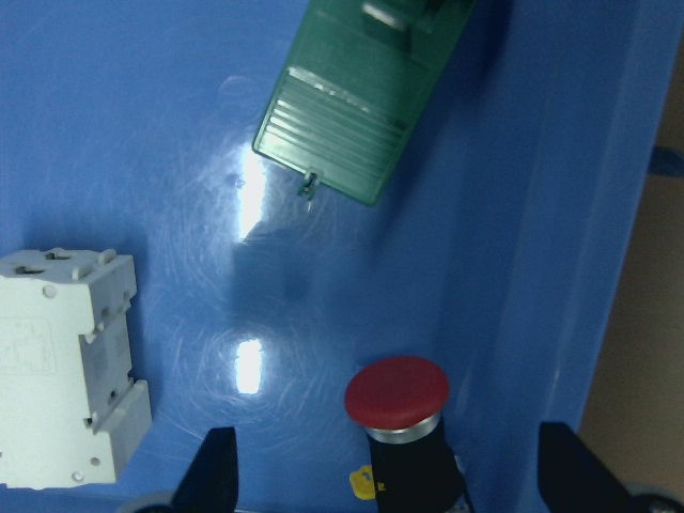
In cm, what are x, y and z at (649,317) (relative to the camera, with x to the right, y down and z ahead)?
(12.3, 2.4, 20.0)

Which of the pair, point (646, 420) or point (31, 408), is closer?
point (31, 408)

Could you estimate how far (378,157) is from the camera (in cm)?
15.2

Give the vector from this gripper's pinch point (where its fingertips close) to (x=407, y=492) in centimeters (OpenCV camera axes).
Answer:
(1.1, 2.9, 2.3)

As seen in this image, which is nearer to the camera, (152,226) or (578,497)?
(578,497)

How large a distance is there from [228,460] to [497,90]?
148 mm

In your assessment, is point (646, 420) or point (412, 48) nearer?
point (412, 48)

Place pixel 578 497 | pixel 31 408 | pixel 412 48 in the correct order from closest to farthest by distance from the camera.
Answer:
pixel 578 497, pixel 412 48, pixel 31 408

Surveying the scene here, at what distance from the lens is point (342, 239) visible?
0.188 metres

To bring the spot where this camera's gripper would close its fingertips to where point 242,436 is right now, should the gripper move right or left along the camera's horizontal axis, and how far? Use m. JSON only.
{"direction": "left", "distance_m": 0.056}

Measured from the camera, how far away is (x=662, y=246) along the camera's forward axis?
19.2 cm

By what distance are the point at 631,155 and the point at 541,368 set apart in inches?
3.11

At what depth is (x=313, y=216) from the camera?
186mm

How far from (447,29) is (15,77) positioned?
0.483ft

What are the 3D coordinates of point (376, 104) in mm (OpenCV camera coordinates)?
(9, -46, 148)

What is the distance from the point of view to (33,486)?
17.3cm

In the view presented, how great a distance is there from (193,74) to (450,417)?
16.6cm

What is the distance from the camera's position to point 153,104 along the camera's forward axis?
174 millimetres

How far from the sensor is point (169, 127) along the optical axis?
176 millimetres

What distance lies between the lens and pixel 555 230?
175mm

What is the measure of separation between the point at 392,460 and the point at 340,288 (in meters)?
0.066

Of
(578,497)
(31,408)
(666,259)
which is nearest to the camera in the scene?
(578,497)

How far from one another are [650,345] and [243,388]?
0.168 meters

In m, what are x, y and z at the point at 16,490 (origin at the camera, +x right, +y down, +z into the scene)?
(-0.142, 0.100, 0.213)

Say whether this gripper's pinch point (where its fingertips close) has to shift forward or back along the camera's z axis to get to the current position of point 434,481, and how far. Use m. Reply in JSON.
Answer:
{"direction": "forward", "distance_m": 0.023}

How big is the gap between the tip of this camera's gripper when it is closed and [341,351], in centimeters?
4.7

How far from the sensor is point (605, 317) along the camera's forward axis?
16.8 centimetres
